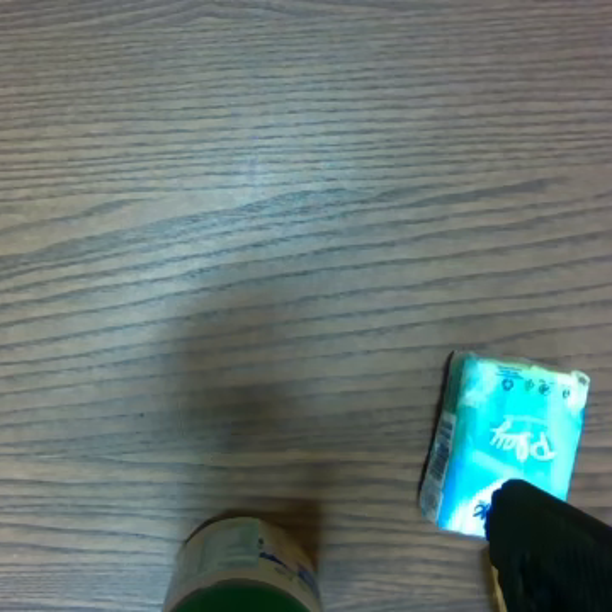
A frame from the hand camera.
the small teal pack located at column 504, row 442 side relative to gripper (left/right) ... right
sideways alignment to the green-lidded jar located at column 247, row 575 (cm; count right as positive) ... 0.7
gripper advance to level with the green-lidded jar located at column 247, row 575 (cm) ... 6.5
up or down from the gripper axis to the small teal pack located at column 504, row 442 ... down
